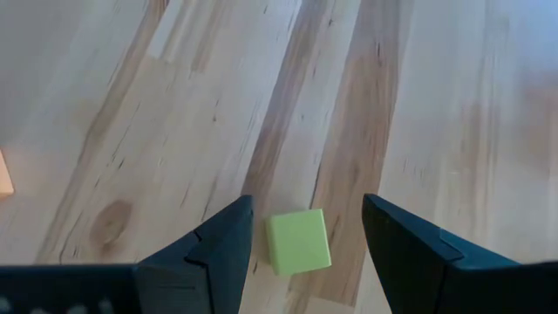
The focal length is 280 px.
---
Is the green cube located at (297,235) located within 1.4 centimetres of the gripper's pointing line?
no
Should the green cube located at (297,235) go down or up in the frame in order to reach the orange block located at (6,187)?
up
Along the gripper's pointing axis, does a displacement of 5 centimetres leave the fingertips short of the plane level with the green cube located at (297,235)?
no
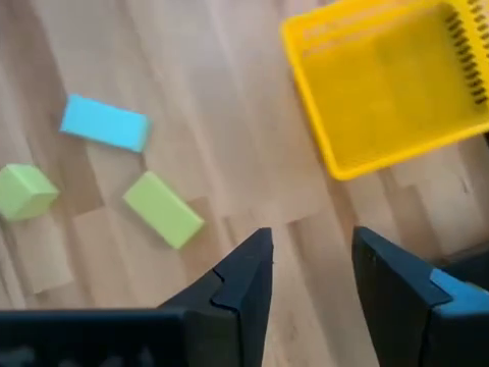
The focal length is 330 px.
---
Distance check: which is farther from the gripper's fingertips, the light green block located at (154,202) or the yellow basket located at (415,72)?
yellow basket
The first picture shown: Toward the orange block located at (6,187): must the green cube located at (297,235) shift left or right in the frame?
left
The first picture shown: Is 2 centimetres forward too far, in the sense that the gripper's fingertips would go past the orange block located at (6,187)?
no
